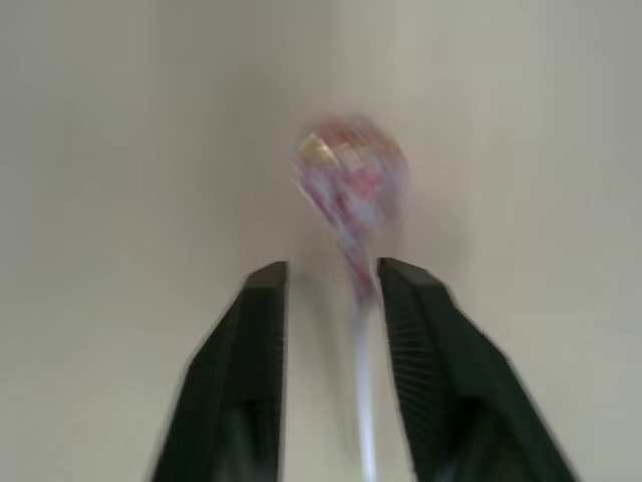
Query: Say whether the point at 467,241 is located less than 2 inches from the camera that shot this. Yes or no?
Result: No
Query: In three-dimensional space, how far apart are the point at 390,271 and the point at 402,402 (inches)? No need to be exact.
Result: 1
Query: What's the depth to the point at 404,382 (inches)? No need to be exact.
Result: 3
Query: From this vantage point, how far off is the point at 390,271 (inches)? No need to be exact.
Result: 3
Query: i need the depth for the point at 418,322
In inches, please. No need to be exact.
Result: 3
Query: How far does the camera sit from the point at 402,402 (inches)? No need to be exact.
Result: 3
